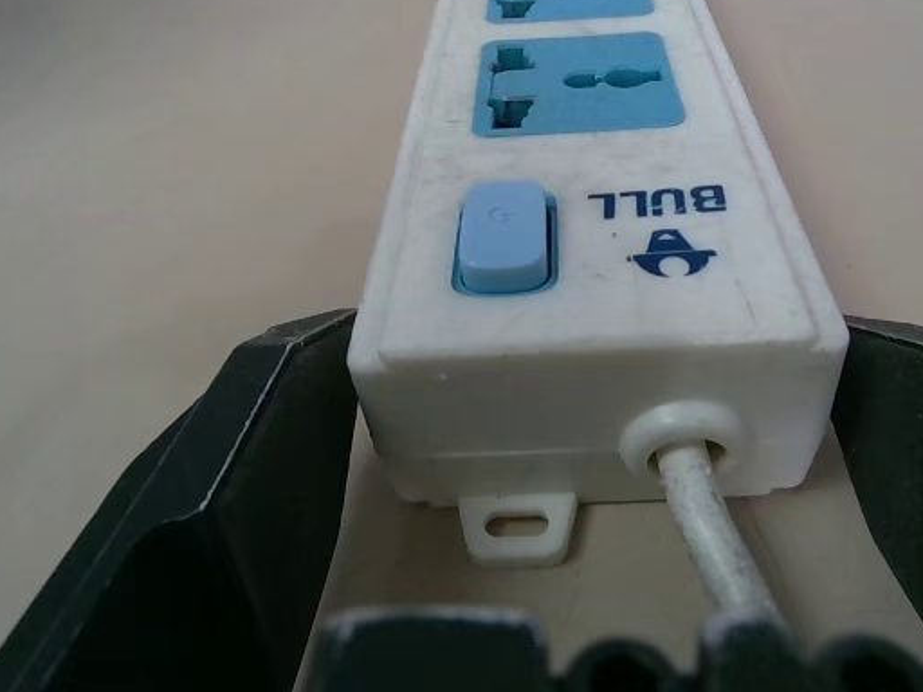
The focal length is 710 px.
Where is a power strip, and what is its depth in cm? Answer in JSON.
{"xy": [597, 292], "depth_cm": 7.9}
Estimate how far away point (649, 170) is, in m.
0.095
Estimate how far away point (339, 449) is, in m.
0.086
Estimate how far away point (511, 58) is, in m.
0.124
